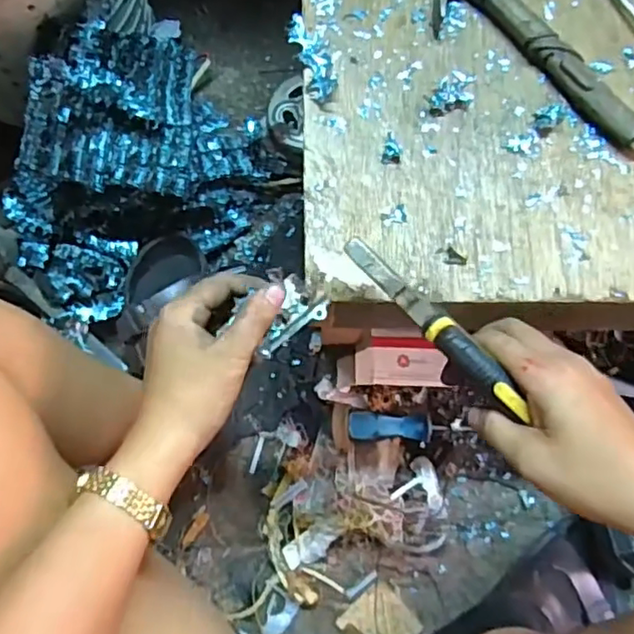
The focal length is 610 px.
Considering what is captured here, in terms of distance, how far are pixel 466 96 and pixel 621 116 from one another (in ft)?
0.352

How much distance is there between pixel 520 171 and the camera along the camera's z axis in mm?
448

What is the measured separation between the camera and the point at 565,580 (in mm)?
675

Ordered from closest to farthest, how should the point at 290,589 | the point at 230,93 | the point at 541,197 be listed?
the point at 541,197, the point at 290,589, the point at 230,93

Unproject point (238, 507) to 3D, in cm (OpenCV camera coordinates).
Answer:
(-9.0, 21.1, 71.1)

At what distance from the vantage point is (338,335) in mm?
697

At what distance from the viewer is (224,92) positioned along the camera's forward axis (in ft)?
2.666

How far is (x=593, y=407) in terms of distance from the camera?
0.336 m

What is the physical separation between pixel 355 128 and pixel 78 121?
0.313m

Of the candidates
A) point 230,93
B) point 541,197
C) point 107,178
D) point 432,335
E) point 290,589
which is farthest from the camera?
point 230,93

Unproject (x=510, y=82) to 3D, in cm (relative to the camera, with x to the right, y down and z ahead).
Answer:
(14.8, -18.1, 46.1)

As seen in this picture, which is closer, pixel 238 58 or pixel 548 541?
pixel 548 541

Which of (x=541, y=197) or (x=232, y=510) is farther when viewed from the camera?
(x=232, y=510)

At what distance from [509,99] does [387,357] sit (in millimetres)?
329

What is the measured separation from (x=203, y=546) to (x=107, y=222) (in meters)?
0.374

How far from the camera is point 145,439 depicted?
342 millimetres

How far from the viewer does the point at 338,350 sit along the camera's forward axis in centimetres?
73.9

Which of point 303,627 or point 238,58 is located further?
point 238,58

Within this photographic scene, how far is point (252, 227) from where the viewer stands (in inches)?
30.36

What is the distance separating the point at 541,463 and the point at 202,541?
0.466 m

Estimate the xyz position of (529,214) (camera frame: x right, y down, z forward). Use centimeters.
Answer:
(15.1, -7.5, 44.2)

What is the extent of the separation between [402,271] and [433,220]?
0.045m

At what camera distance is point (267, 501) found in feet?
2.321
